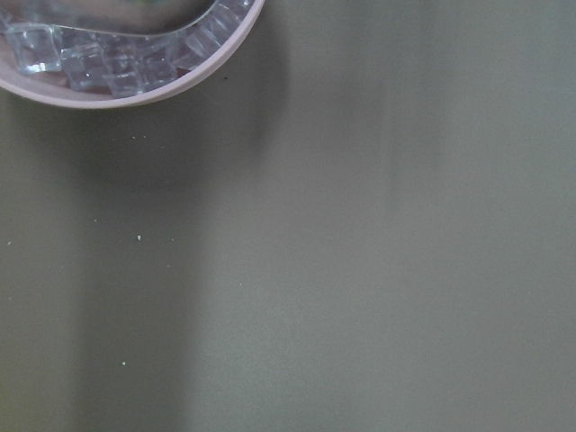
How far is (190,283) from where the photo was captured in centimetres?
31.5

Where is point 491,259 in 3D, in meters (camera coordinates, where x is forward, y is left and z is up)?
(0.313, -0.153, -0.034)

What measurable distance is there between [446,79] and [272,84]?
5.00 inches

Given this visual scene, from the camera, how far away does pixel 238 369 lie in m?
0.320

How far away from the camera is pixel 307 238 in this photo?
312 millimetres

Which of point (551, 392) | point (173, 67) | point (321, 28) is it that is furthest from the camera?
point (551, 392)

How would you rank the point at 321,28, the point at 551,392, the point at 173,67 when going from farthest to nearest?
1. the point at 551,392
2. the point at 321,28
3. the point at 173,67

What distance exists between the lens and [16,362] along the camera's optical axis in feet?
1.047

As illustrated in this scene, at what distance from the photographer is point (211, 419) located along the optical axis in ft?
1.059

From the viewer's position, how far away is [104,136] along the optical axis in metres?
0.306

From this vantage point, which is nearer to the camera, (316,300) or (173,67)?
(173,67)

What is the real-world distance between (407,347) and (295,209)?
13.6cm

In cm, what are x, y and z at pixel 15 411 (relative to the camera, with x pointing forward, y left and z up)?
(32.2, 21.3, -15.4)

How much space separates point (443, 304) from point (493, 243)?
0.059 meters

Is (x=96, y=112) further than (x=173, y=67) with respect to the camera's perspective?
Yes

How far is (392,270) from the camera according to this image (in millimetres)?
314

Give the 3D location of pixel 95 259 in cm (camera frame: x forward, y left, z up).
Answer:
(31.3, 14.5, -3.4)

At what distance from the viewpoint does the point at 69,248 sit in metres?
0.312

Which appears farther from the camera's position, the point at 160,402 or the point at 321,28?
the point at 160,402

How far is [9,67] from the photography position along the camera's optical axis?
231 mm

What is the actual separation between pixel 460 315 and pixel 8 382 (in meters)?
0.352

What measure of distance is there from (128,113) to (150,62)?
6.6 cm

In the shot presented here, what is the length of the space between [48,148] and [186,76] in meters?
0.161
